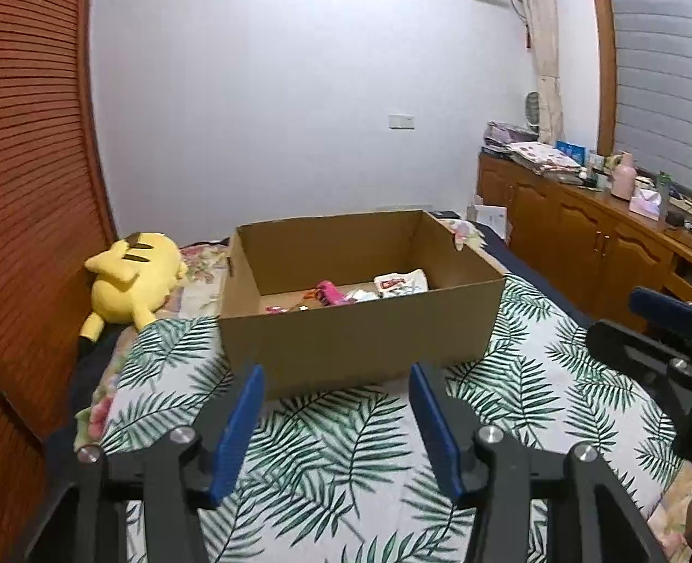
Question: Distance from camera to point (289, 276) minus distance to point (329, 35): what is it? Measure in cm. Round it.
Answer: -108 cm

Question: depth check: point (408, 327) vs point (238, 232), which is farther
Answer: point (238, 232)

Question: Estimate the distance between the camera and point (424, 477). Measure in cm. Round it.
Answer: 27 cm

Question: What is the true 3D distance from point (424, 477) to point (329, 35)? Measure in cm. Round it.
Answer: 214 cm

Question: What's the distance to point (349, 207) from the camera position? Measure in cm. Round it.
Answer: 222 cm

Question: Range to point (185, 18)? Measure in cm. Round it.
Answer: 135 cm

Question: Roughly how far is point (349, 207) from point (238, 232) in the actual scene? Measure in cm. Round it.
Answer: 179 cm

